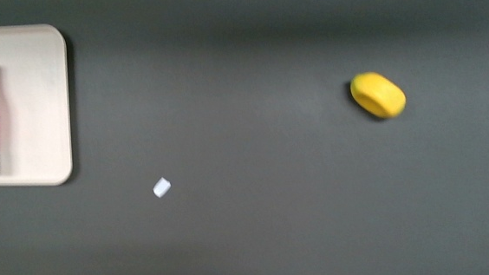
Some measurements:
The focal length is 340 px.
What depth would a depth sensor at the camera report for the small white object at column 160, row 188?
That's 57.1 cm.

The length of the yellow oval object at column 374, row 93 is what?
About 8.6 cm, I think.

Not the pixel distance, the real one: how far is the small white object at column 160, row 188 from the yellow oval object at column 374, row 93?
About 36.6 cm.

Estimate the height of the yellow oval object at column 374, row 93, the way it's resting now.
It stands 6.1 cm high.

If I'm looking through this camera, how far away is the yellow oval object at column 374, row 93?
Somewhere near 47.6 cm.

